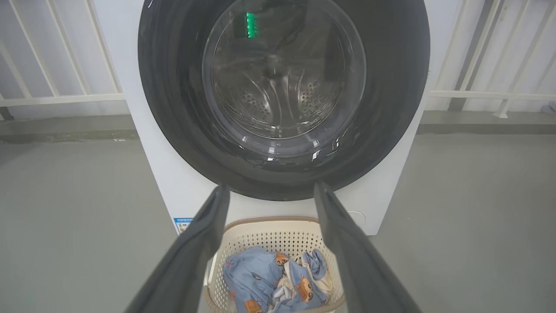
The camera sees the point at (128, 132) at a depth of 118.6 centimetres.
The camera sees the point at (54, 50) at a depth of 104.7 centimetres.
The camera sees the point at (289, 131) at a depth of 49.1 centimetres.
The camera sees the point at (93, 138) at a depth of 120.0 centimetres.
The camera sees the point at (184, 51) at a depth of 34.5 centimetres.
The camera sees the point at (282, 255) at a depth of 53.5 centimetres.
